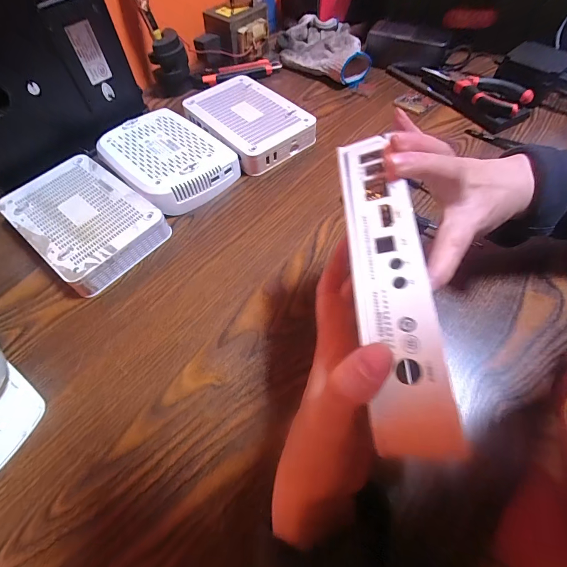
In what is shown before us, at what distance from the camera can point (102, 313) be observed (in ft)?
1.024

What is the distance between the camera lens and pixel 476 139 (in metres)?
0.436

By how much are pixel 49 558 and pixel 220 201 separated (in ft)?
1.157

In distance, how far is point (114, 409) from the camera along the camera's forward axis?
26.3 cm

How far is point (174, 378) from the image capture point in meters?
0.278

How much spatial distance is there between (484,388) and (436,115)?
1.301 feet

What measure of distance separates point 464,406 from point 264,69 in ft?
1.838

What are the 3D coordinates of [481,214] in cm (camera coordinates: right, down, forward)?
(13.3, -4.6, 21.3)

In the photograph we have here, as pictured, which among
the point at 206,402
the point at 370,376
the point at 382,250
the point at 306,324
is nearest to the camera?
the point at 370,376

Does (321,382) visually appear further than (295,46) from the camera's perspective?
No

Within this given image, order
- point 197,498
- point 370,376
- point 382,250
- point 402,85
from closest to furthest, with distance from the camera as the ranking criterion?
point 370,376, point 382,250, point 197,498, point 402,85

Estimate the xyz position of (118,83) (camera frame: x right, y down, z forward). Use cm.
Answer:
(-21.8, -26.3, 40.4)

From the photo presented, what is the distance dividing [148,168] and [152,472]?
12.57 inches

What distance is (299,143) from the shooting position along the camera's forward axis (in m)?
0.426

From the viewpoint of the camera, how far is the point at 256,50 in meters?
0.523

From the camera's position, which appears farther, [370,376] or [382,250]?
[382,250]

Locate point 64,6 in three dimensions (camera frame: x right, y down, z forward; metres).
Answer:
(-0.233, -0.294, 0.325)

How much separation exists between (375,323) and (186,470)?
200 millimetres

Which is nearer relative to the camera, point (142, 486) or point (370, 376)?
point (370, 376)

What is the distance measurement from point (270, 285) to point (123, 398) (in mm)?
168

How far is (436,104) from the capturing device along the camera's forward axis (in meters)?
0.475

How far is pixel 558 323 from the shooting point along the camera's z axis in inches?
11.76

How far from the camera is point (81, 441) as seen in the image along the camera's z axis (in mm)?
251
